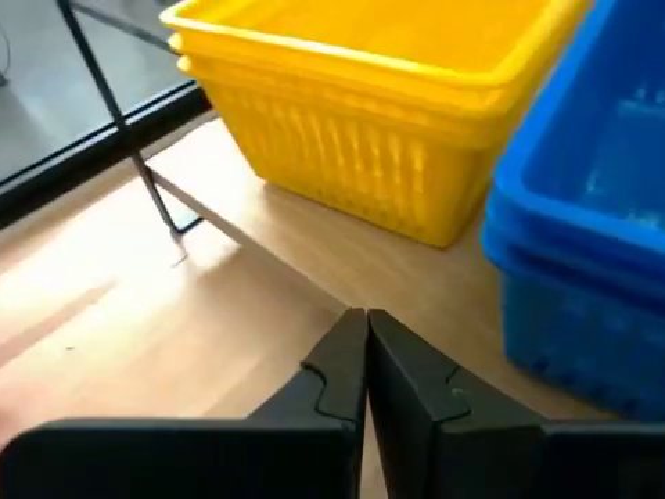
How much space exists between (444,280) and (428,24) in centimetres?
14.3

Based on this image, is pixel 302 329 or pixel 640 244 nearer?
pixel 640 244

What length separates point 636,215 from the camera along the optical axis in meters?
0.165

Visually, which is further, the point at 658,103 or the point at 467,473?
the point at 658,103

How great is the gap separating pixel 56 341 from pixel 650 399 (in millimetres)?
231

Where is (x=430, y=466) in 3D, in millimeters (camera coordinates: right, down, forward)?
(13, 30, 61)

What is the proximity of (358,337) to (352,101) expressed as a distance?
7.7 centimetres

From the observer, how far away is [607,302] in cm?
9.1

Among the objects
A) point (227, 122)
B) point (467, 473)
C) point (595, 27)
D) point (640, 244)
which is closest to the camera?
point (467, 473)

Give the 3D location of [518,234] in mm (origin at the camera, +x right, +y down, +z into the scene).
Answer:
(38, -3, 92)

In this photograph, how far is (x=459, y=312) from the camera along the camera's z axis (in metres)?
0.147

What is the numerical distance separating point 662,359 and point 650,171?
11.2cm

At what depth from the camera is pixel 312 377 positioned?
69mm

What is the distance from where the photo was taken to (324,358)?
76 mm

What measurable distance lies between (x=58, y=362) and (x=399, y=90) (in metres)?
0.189

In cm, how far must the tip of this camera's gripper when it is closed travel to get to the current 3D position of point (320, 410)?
5.1

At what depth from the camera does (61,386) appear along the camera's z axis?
0.635 ft

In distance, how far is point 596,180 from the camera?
0.178 metres

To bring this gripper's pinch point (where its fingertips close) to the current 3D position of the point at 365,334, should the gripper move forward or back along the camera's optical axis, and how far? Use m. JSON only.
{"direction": "back", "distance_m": 0.022}

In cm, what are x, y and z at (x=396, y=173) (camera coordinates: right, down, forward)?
(2.1, -2.5, 14.7)

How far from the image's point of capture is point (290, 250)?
174 mm

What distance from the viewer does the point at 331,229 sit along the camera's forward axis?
7.00 inches

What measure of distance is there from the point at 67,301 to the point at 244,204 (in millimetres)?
112

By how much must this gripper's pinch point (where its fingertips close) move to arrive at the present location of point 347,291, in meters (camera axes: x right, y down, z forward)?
(-0.005, -0.005, 0.048)

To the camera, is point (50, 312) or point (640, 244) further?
point (50, 312)

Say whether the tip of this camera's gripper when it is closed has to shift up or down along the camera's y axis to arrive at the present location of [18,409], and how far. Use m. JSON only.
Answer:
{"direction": "down", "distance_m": 0.048}

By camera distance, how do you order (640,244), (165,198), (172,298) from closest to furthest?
(640,244) < (172,298) < (165,198)
